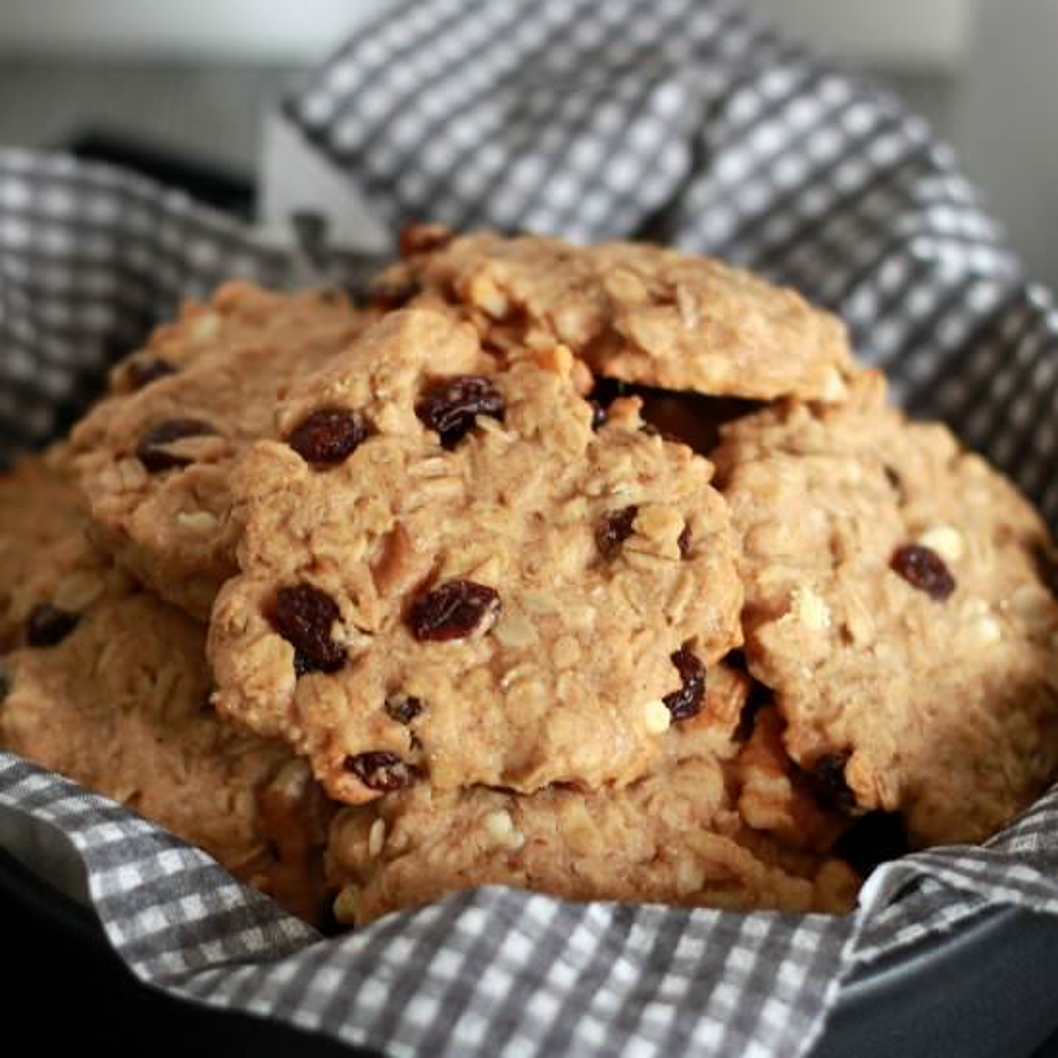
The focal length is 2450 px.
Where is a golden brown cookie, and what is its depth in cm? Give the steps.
Pixel: (468, 572)
Edge pixels: (241, 549), (737, 603)
Size in pixels = sqrt((737 - 241)^2 + (603 - 549)^2) = 499 px
True size: about 6.8 cm
Depth = focal length * true size / size in pixels = 2450 * 6.8 / 499 = 33.4 cm
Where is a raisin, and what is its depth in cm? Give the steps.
Pixel: (453, 610)
Edge pixels: (408, 624), (499, 597)
Size in pixels = sqrt((499 - 408)^2 + (624 - 597)^2) = 95 px
True size: about 1.3 cm
Depth = focal length * true size / size in pixels = 2450 * 1.3 / 95 = 33.5 cm
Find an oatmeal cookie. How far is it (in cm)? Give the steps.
Pixel: (593, 835)
Edge pixels: (327, 855), (839, 862)
Size in pixels = sqrt((839 - 327)^2 + (862 - 855)^2) = 512 px
True size: about 6.9 cm
Depth = focal length * true size / size in pixels = 2450 * 6.9 / 512 = 33.0 cm
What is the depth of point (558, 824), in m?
0.330
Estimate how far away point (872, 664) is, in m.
0.352
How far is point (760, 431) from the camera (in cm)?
37.1
